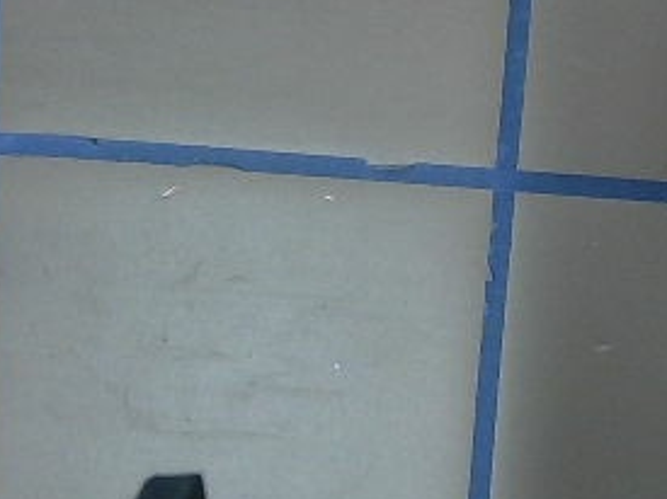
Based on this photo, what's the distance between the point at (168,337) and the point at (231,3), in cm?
Roughly 15.6 cm.

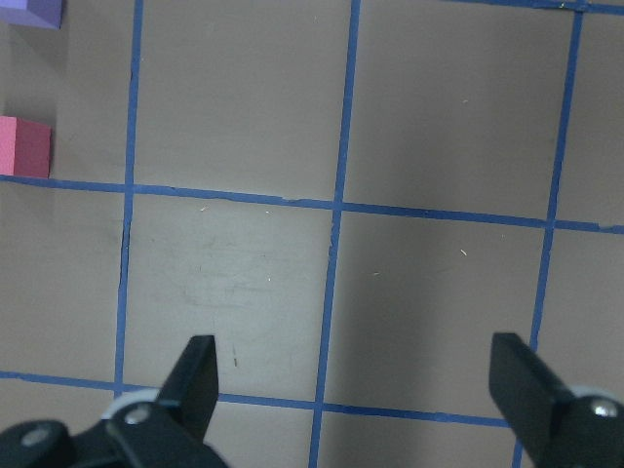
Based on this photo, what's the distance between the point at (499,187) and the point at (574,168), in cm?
Roughly 8.5 cm.

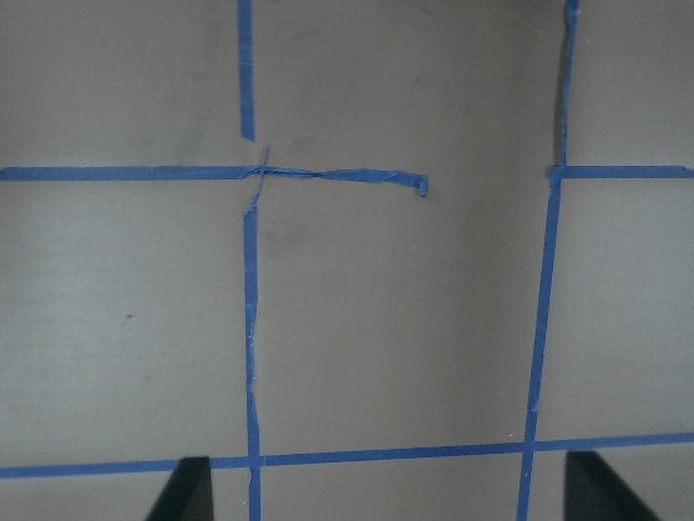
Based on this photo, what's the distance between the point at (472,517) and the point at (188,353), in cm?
Roughly 29.3 cm.

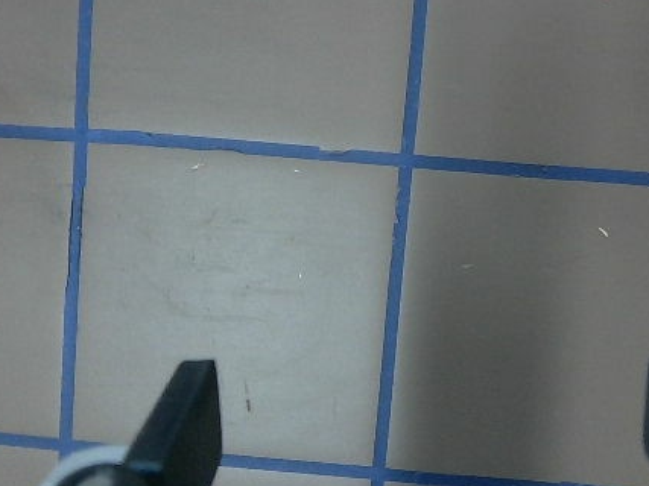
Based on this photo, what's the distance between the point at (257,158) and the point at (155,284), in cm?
Roughly 12.1 cm.

